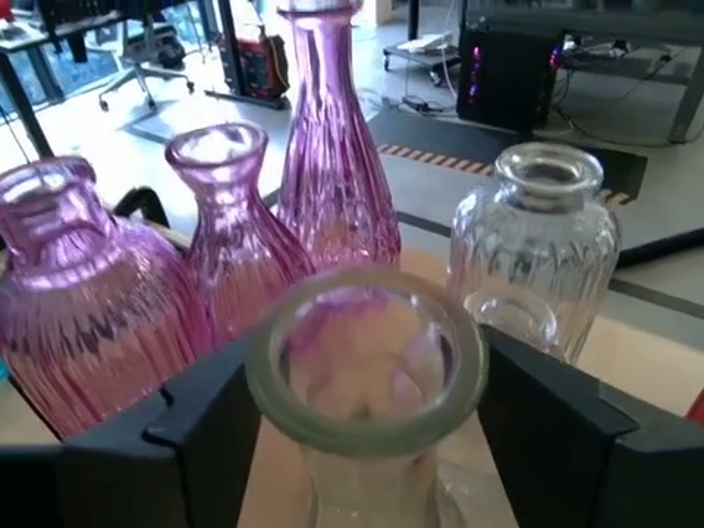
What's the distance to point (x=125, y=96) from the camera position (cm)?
About 345.1 cm
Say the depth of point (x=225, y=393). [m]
About 0.073 m
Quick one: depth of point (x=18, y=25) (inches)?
About 74.2 in
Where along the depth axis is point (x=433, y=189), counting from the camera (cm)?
About 222.1 cm
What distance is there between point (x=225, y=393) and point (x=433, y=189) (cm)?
About 221.3 cm
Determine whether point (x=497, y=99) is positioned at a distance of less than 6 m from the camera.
Yes
